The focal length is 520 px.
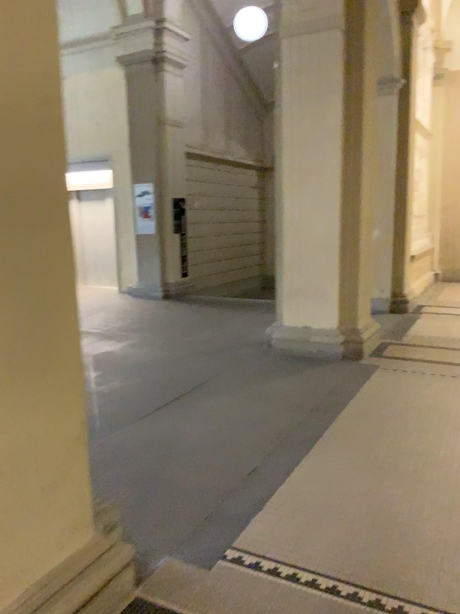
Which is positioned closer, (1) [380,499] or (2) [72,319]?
(2) [72,319]

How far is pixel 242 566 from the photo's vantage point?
2070 mm

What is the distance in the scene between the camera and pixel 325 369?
480 cm

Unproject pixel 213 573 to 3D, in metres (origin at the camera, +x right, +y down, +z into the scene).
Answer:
(-0.07, 1.06, 2.03)

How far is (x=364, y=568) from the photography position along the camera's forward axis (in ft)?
6.71

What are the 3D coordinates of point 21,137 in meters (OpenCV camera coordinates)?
(-0.61, -0.49, 1.50)

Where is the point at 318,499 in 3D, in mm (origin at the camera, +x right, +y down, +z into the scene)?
(433, 956, 2547)

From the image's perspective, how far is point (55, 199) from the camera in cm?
160

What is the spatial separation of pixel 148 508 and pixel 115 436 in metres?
0.89

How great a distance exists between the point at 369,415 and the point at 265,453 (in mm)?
931

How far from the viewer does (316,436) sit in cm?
329

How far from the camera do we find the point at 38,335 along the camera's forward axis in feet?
5.23

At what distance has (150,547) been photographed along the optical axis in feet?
7.34

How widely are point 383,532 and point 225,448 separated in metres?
1.15

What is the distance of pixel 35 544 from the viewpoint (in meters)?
1.63

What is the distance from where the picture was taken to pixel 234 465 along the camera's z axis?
2.94 m

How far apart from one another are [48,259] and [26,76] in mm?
531

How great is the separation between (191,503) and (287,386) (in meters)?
1.92

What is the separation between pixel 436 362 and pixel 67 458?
13.0 ft
